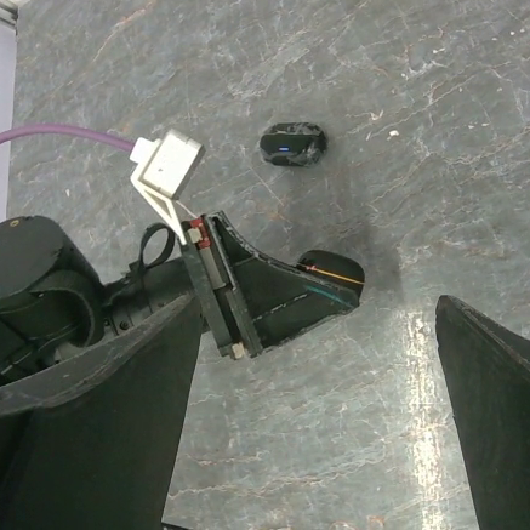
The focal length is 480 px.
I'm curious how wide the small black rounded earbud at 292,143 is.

0.038 metres

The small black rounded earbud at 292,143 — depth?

0.422 metres

